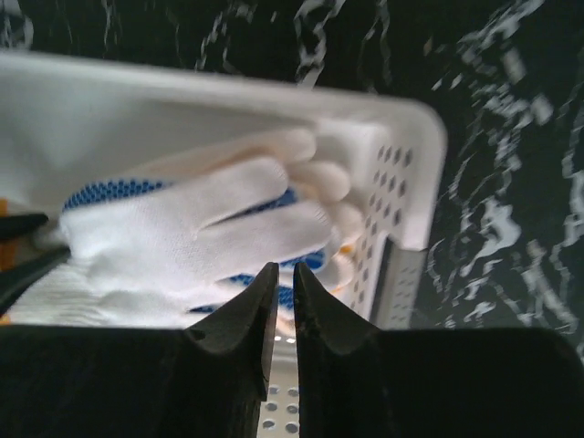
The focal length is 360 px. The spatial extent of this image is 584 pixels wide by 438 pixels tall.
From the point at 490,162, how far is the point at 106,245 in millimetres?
247

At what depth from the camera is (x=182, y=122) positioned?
235 mm

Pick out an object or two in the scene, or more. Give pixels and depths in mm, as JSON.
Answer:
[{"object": "dotted glove", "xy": [183, 233], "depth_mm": 184}]

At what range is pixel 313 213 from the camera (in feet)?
0.672

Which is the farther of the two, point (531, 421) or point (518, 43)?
point (518, 43)

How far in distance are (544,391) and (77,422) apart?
1.50 inches

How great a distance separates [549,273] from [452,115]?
138mm

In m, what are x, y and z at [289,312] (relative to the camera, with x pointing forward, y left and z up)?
(0.218, 0.002, -0.054)

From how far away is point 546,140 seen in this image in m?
0.235

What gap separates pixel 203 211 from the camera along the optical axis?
18.6 cm

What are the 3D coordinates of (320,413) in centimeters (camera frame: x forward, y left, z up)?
(5.9, -0.5, -3.2)

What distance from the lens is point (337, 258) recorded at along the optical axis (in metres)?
0.237

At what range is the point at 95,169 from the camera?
0.245 meters

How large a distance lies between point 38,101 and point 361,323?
260 mm

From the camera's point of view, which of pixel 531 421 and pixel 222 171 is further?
pixel 222 171

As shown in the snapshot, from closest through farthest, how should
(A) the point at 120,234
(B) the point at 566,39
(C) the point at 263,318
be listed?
(C) the point at 263,318 → (A) the point at 120,234 → (B) the point at 566,39

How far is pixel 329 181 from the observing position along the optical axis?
22.5 centimetres

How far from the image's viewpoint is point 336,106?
6.26 inches
